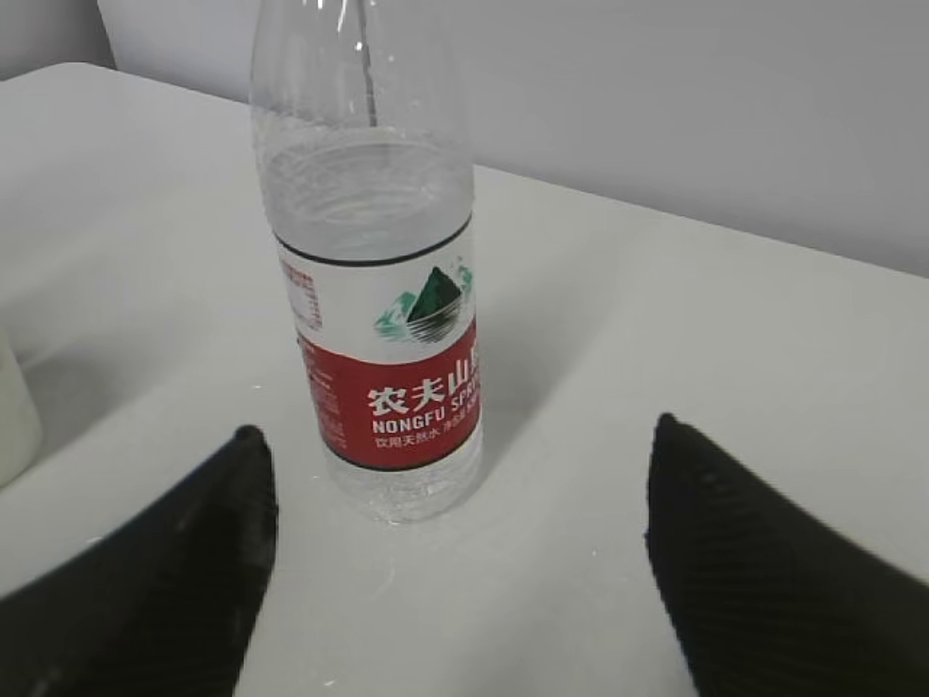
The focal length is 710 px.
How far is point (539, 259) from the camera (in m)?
0.426
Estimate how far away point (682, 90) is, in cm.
44.0
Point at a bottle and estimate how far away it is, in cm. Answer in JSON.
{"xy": [359, 124], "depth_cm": 18.8}
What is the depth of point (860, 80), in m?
0.384
